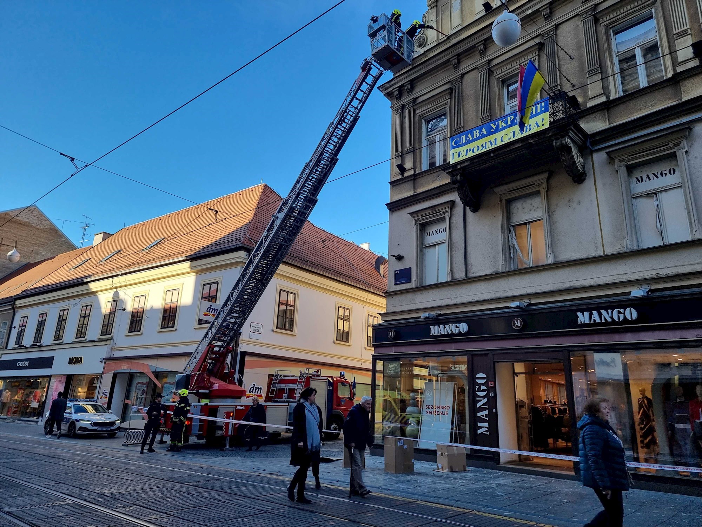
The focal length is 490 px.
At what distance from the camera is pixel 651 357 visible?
10.1 m

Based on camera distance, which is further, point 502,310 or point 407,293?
point 407,293

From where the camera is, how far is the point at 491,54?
1481 cm

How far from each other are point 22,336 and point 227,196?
1905 centimetres

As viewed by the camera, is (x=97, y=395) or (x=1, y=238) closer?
(x=97, y=395)

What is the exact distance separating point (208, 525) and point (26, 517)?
242cm

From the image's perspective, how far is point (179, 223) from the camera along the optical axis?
31234 mm

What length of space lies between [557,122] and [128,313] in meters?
24.3

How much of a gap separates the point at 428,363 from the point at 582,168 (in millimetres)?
6627

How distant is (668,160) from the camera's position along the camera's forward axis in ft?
35.9

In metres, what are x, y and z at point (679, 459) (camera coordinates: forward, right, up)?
(9.54, 6.38, -3.79)

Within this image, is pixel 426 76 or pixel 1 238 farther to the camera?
pixel 1 238

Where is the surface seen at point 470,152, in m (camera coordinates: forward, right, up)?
(13.20, 3.22, 2.98)

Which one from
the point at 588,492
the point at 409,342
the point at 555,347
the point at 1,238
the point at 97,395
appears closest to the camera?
the point at 588,492

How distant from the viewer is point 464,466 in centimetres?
1165

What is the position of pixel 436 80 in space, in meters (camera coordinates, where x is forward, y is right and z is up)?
(16.41, 2.84, 6.12)

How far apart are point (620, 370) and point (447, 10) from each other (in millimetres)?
12639

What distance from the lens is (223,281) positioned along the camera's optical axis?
908 inches

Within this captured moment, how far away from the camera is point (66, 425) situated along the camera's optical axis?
66.2 ft

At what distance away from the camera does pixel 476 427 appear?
12.6 metres

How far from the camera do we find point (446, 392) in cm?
1370

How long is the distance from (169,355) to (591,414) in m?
22.0

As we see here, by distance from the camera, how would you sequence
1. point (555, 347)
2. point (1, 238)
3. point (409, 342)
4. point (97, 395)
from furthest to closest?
1. point (1, 238)
2. point (97, 395)
3. point (409, 342)
4. point (555, 347)
